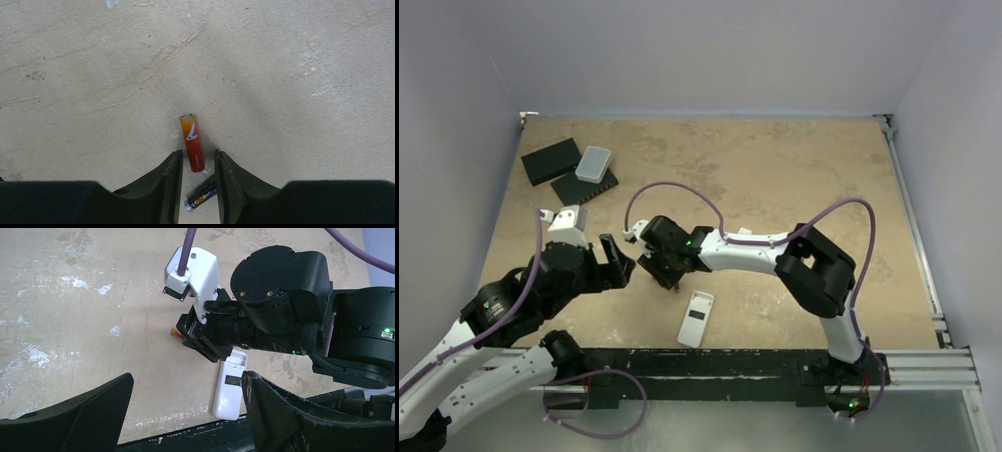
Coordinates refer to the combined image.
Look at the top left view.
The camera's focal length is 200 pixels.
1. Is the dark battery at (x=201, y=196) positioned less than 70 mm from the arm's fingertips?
Yes
